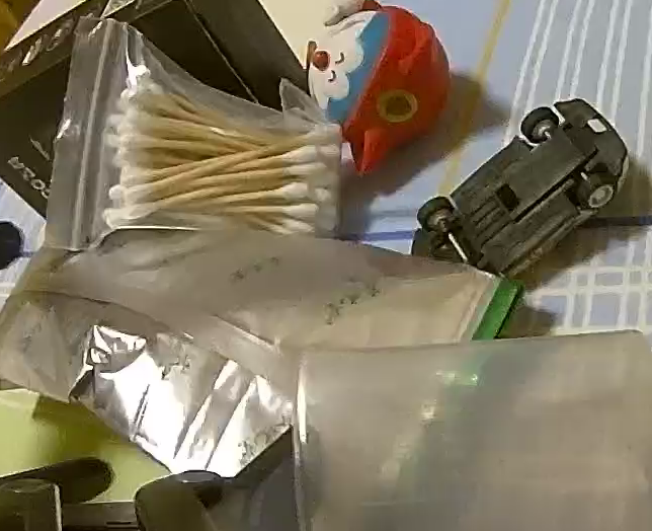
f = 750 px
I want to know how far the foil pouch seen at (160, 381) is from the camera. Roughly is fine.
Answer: About 0.19 m.
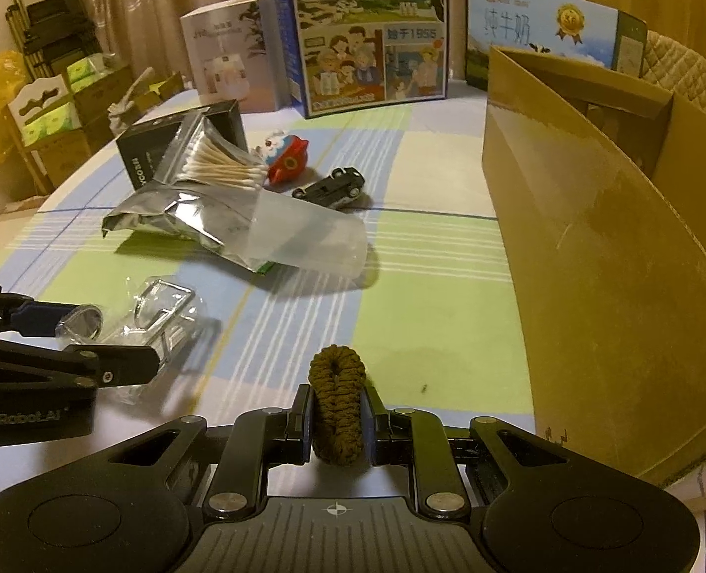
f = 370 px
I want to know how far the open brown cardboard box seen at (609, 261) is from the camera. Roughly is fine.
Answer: About 0.10 m.
